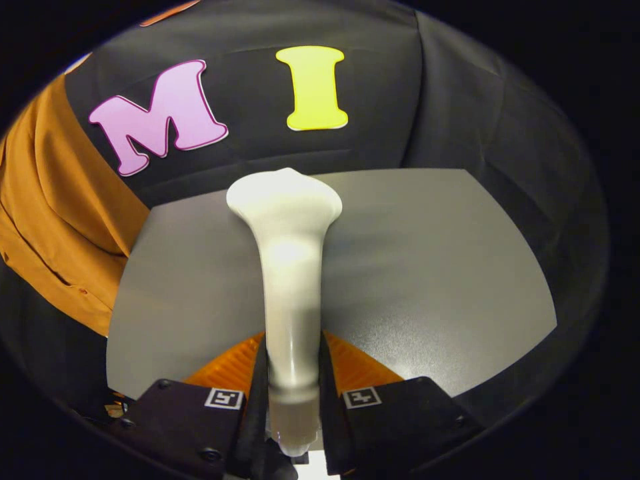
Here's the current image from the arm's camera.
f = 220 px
Tell me which of the grey table at (437, 267) and the white garment steamer at (289, 267) sits nearer to the lens. the white garment steamer
Tell me which of pixel (177, 341) and pixel (259, 388) sits nearer to the lens. pixel (259, 388)
Tell me which of pixel (345, 190) and pixel (403, 255) sits nearer to the lens. pixel (403, 255)
Tell me which of pixel (344, 397) and pixel (259, 229) sits nearer to the lens. pixel (344, 397)
Now find how far the grey table at (437, 267) is from the white garment steamer at (289, 267). Use centimetres. ~13.3 cm
